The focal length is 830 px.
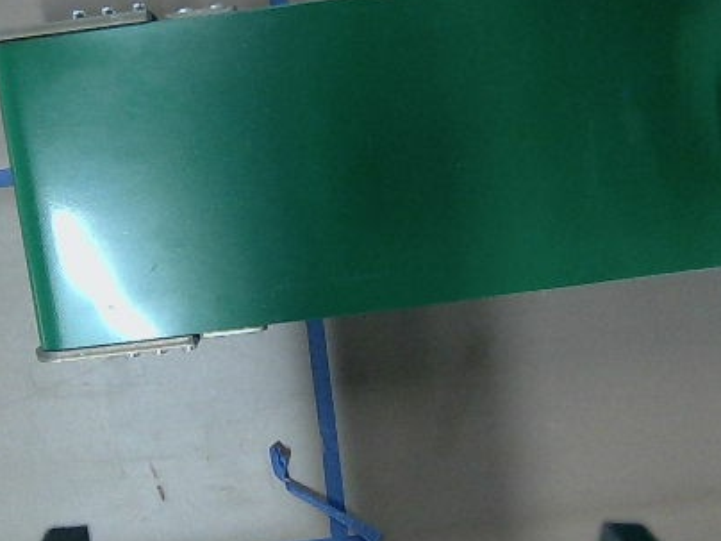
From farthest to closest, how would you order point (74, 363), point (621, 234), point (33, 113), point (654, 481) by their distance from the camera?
point (654, 481), point (74, 363), point (621, 234), point (33, 113)

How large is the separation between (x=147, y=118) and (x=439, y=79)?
13.9 cm

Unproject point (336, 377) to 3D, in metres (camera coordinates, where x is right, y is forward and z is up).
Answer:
(-0.014, 0.480, -0.062)

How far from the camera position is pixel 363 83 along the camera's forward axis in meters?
0.385

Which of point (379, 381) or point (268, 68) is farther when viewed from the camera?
point (379, 381)

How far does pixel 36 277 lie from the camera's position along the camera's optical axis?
0.389 meters

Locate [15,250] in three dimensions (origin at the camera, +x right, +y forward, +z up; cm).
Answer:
(-19.5, 45.3, 1.1)

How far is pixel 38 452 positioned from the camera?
1.553 ft

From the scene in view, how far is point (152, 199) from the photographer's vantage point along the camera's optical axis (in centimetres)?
38.5

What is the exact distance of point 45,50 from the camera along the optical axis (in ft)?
1.216

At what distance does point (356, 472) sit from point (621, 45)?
0.273 metres

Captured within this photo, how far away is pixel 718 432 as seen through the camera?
0.505m

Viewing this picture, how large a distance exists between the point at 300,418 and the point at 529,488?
0.461 feet

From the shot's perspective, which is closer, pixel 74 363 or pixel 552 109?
pixel 552 109

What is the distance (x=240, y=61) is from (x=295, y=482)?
24.7 centimetres

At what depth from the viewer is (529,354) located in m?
0.487

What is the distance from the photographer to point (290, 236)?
393mm

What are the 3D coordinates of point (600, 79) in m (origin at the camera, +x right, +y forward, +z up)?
(0.112, 0.393, 0.090)

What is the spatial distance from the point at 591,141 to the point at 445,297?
0.100m

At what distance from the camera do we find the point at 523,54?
1.274 feet

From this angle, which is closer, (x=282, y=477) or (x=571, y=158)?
(x=571, y=158)

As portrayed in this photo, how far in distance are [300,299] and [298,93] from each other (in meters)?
0.098

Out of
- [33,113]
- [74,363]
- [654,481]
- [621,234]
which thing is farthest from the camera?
[654,481]
